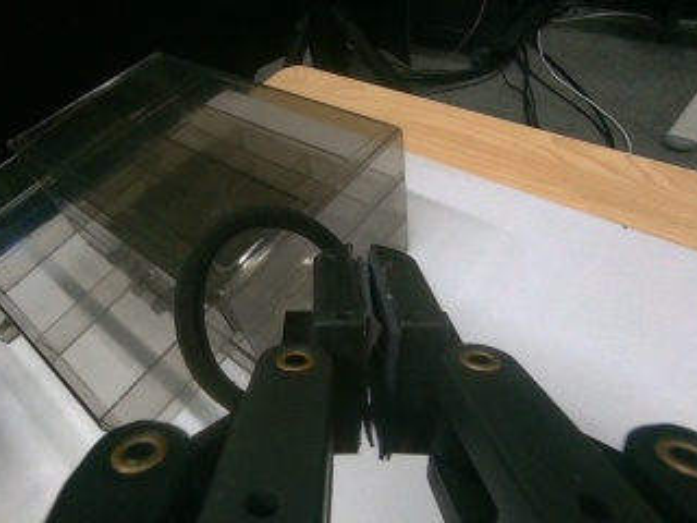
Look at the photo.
Depth reading at the surface at [262, 66]?
[A] 1.50m
[B] 3.76m
[C] 2.37m
[D] 0.94m
A
Along the viewing direction, how far away is the surface at [401, 408]?
[A] 0.05m
[B] 0.13m
[C] 0.08m
C
What's the depth to the surface at [266, 68]?
[A] 1.49m
[B] 3.09m
A
